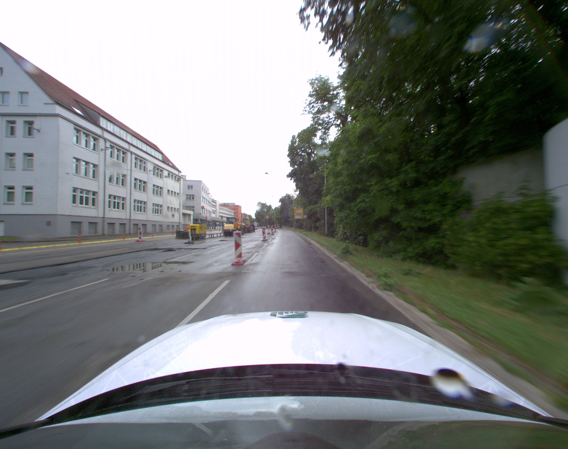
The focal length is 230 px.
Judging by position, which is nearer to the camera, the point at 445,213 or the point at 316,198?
the point at 445,213

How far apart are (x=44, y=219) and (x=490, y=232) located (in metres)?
38.7

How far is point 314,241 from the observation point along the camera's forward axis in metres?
17.3

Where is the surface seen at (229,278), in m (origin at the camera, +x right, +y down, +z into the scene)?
(-1.49, 1.47, 6.32)

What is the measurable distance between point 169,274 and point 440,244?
944 cm

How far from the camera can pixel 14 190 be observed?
26581 mm

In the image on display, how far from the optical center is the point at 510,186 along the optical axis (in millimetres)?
7403

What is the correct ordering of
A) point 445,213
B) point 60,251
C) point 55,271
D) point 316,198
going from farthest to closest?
1. point 316,198
2. point 60,251
3. point 445,213
4. point 55,271

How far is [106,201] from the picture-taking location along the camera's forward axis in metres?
33.8

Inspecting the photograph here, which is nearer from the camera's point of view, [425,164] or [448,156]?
[448,156]

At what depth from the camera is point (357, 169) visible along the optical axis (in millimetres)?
10827

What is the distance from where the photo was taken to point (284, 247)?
14638 mm

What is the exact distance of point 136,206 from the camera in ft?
133

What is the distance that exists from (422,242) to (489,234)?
357 cm

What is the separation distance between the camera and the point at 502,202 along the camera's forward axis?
6623 millimetres

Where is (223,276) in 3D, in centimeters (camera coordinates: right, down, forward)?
(-173, 145, 656)

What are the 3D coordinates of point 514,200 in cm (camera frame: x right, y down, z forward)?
(647, -67, 639)

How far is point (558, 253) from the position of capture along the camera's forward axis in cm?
532

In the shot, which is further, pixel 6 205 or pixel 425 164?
pixel 6 205

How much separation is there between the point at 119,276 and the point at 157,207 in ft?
152

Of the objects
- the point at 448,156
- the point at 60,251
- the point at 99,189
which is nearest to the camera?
the point at 448,156

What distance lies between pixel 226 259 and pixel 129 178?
3887cm

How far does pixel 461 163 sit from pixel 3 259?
1916cm
